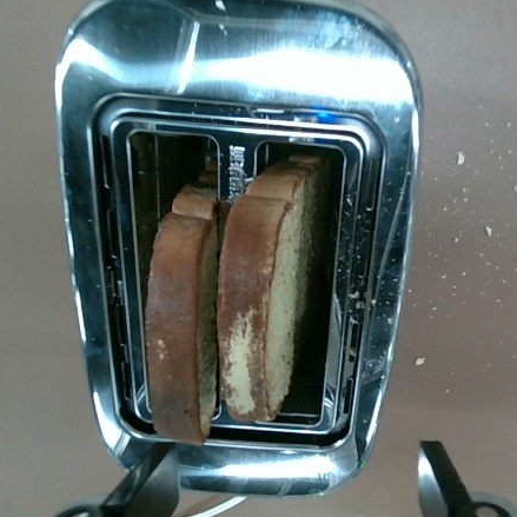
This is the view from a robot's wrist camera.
(1) Cropping slivers off the image's upper edge, which object is lost sooner, the bread slice at [180, 302] or the toaster at [176, 86]?
A. the toaster
B. the bread slice
Solution: A
(2) When a scanner sweeps this picture from top to bottom, does it reach the bread slice at [180, 302] later than the toaster at [176, 86]?
A. yes
B. no
Solution: A
(3) For a grab at the centre of this view, which way should the robot correct to get the bread slice at [180, 302], right or left?
A. left
B. right
Solution: A
(4) A person stands in front of the camera, facing it. Which of their hands, left or right, is nearer to the bread slice at [180, 302]?
A. right
B. left
Solution: A
